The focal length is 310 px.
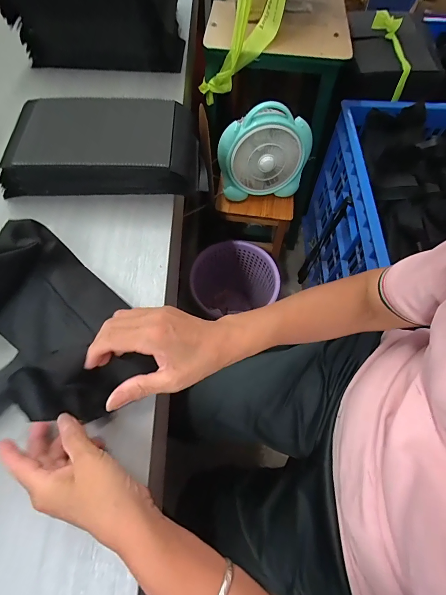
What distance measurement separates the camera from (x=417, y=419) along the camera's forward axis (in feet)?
0.985

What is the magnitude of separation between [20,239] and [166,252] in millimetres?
184

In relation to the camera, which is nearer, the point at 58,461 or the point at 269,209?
the point at 58,461

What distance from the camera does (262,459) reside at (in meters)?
0.634

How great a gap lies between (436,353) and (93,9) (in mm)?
727

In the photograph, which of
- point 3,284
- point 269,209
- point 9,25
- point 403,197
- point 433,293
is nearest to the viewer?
point 433,293

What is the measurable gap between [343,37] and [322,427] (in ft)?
2.813

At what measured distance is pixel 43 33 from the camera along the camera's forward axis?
22.21 inches

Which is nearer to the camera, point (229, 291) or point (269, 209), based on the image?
point (269, 209)

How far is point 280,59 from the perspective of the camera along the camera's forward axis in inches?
26.73

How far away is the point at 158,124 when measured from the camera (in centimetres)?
47.5

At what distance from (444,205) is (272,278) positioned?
0.475 m

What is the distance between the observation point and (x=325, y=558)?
15.59 inches

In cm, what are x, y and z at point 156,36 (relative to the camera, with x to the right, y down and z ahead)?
(-12.7, -49.8, 57.5)

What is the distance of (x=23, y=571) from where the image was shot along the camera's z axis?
311 mm

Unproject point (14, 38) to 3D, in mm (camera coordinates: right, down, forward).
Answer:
(-402, -499, 583)

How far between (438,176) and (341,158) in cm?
24.2

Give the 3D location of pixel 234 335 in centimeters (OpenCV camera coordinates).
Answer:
(1.2, 3.9, 32.8)

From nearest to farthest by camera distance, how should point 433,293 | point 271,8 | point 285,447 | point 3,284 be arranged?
point 433,293 → point 3,284 → point 285,447 → point 271,8

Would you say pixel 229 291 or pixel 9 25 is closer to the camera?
pixel 9 25

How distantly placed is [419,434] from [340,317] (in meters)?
0.146

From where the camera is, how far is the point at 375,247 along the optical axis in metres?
0.665

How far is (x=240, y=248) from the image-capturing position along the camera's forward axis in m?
1.010
